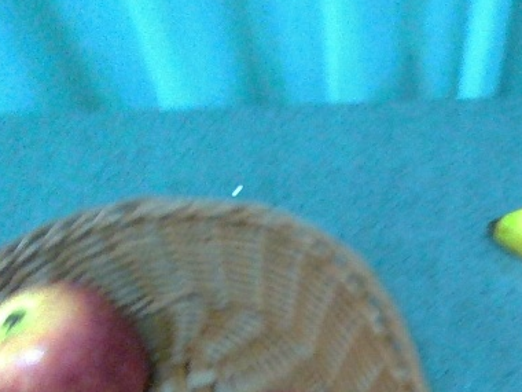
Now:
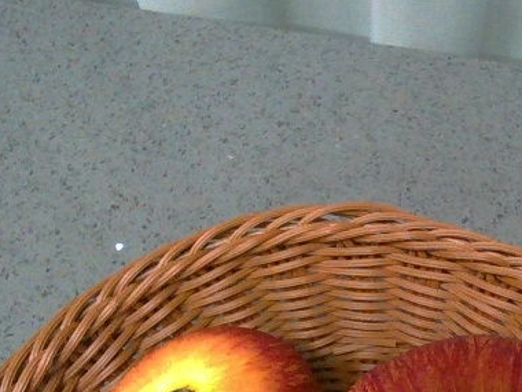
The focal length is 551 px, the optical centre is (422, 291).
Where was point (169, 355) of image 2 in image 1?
[6, 304]
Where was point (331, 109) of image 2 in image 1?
[133, 158]
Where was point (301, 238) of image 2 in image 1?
[98, 227]
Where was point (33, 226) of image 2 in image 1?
out of view
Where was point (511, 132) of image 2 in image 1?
[277, 148]
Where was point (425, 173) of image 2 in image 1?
[212, 188]
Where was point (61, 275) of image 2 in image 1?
out of view
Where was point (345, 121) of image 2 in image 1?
[145, 165]
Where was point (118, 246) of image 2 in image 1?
out of view
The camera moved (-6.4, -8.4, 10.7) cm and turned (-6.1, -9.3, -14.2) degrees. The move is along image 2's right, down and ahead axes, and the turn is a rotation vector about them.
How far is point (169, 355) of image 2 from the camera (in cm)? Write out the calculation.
In image 1: (6, 304)
Lens distortion: too large to triangulate
Estimated depth ≈ 16.8 cm
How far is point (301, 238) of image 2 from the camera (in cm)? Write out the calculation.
In image 1: (98, 227)
Lens distortion: small
Corrected for the turn = (98, 227) rotated by (6.1, 9.3, 14.2) degrees = (232, 110)
Disparity in y = 110 − 238 = -128 px
Pixels from centre = 110 − 291 = -181 px
Depth = (focal length × move down − pixels from centre × move ahead) / disparity = (551 × (-8.4) − (-181) × 10.7) / (-128) = (-4628.4 − (-1936.7)) / (-128) = -2691.7 / (-128) = 21.0 cm
